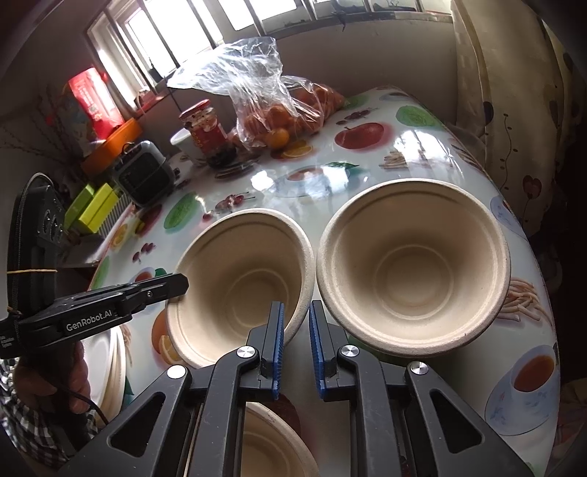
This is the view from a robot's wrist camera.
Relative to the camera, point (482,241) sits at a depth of 114 mm.
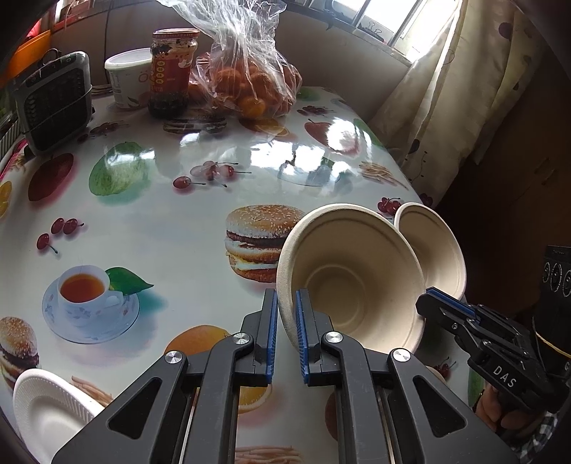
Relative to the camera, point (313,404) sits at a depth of 141 mm.
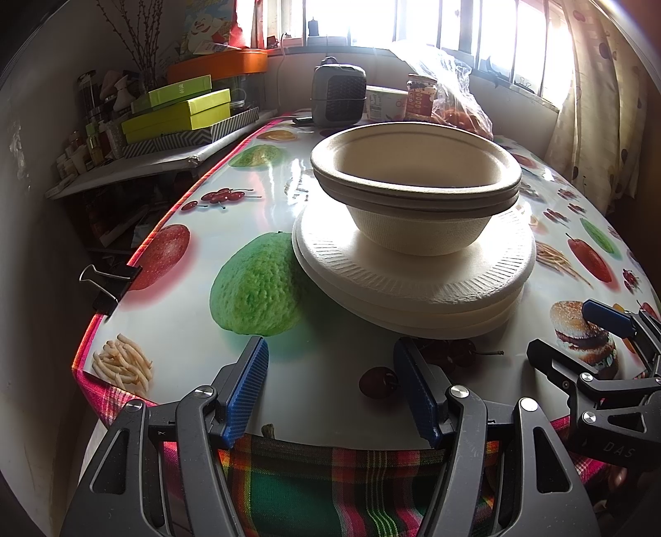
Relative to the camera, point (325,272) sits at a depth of 140 mm.
